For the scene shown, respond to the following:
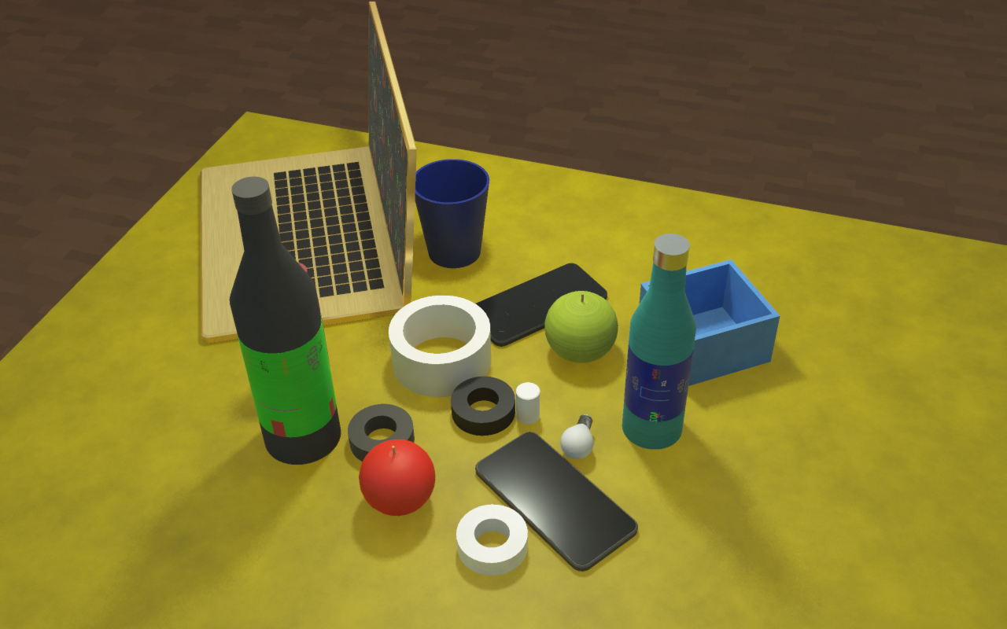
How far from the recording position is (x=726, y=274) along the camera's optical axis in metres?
1.170

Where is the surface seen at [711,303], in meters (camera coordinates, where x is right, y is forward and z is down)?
(0.231, 1.192, -0.012)

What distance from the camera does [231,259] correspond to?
4.161ft

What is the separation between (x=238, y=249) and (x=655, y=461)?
1.858 ft

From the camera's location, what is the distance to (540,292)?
121.8 centimetres

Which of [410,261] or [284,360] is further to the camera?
[410,261]

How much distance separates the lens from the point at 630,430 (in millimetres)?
1051

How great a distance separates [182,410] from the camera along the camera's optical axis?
110.3 centimetres

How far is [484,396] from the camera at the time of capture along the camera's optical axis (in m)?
1.101

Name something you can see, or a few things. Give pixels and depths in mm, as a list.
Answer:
- cup (452, 220): 1207 mm
- phone (557, 501): 996 mm

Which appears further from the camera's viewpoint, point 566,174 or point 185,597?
point 566,174

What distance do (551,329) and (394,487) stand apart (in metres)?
0.256

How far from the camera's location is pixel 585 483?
101.1 centimetres

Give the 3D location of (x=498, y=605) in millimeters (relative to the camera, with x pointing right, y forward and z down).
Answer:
(-4, 923, 250)

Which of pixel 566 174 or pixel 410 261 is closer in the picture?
pixel 410 261

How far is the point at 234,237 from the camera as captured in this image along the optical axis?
4.261ft

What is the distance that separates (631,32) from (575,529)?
2.636 m

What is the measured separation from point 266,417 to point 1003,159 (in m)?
2.401
